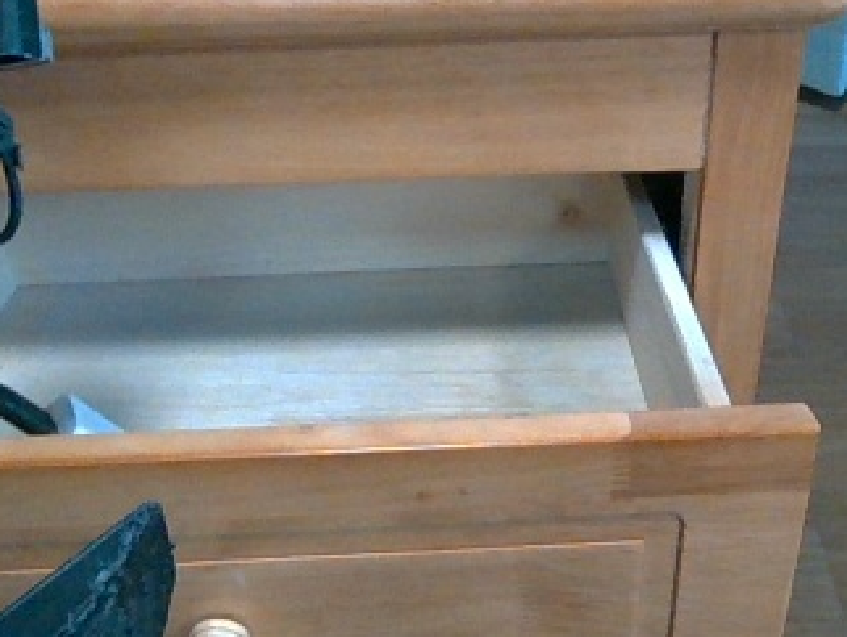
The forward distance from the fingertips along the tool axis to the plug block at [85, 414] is 28cm.
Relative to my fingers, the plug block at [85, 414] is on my left.
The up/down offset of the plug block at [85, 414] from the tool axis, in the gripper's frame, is 19cm down.
